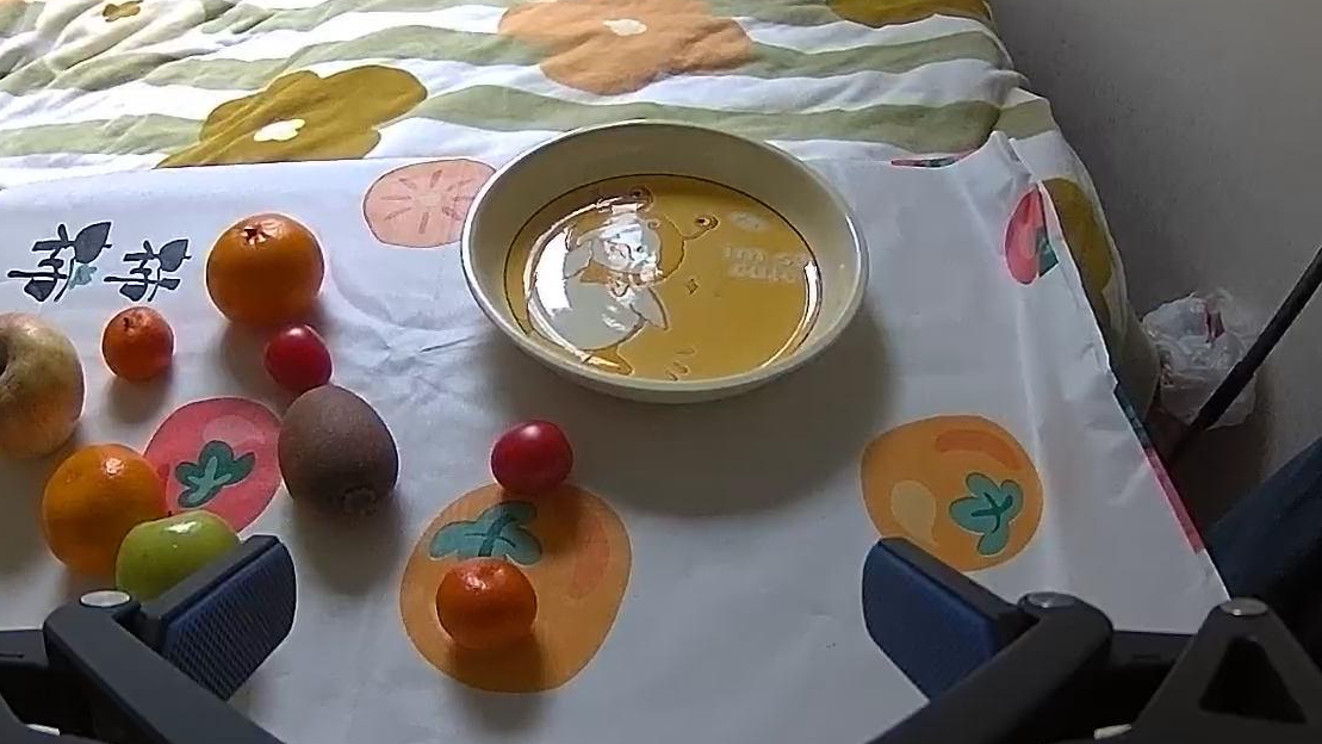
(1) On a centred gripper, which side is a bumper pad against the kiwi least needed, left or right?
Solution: Right
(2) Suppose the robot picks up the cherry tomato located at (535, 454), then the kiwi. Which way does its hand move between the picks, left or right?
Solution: Left
